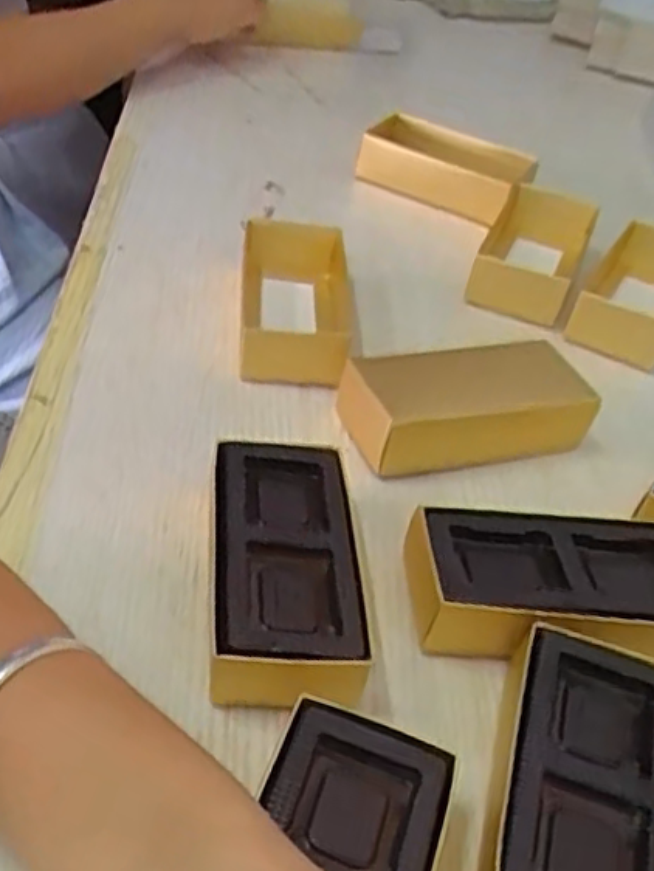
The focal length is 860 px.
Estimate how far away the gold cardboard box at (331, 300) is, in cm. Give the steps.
Edges: (296, 222), (296, 385)
True span ≈ 9.1 cm
Span in pixels = 385 - 222 = 163 px
Depth = focal length · true span / span in pixels = 860 · 9.1 / 163 = 48.0 cm
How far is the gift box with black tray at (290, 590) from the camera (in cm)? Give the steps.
Edges: (293, 444), (288, 708)
True span ≈ 10.4 cm
Span in pixels = √((293 - 288)² + (708 - 444)²) = 264 px
Depth = focal length · true span / span in pixels = 860 · 10.4 / 264 = 33.9 cm
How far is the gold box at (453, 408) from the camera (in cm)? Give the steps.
Edges: (340, 422), (599, 396)
True span ≈ 12.5 cm
Span in pixels = √((599 - 340)² + (422 - 396)²) = 260 px
Depth = focal length · true span / span in pixels = 860 · 12.5 / 260 = 41.3 cm
